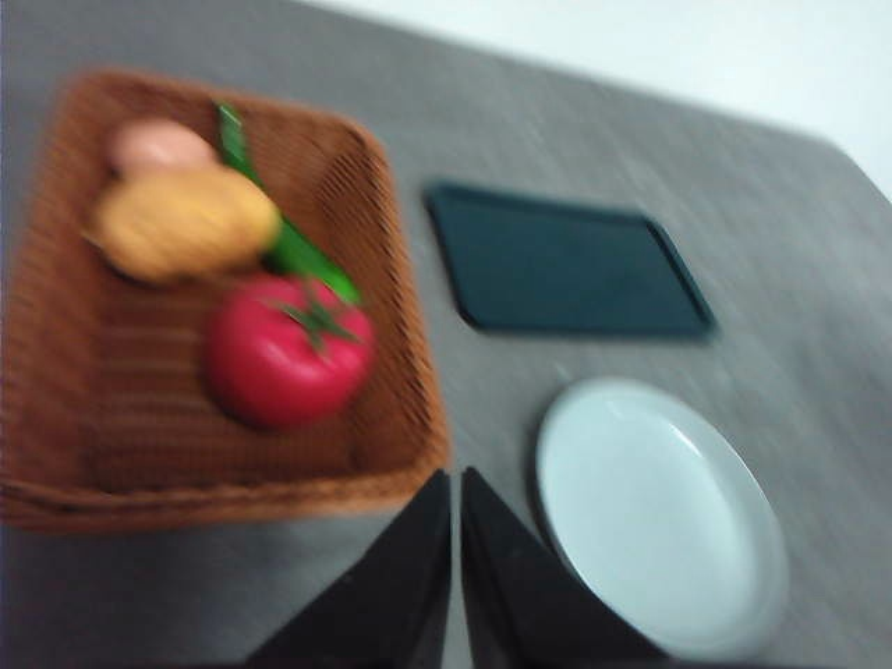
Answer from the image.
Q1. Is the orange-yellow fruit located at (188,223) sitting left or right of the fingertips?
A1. left

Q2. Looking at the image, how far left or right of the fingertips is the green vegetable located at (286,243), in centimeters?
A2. 10.7 centimeters left

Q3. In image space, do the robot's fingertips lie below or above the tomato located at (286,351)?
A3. below

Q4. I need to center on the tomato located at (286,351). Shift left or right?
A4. left

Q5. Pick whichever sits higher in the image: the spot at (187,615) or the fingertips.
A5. the fingertips

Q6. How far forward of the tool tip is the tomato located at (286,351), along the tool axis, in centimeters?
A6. approximately 17.1 centimeters

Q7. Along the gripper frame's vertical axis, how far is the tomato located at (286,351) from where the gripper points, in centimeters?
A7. 4.0 centimeters down

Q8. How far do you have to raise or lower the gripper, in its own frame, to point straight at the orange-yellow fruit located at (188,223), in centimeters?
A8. 0.8 centimeters up

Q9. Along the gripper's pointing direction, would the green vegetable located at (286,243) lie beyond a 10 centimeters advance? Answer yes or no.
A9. yes

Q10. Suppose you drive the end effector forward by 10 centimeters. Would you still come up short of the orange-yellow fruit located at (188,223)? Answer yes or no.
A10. yes

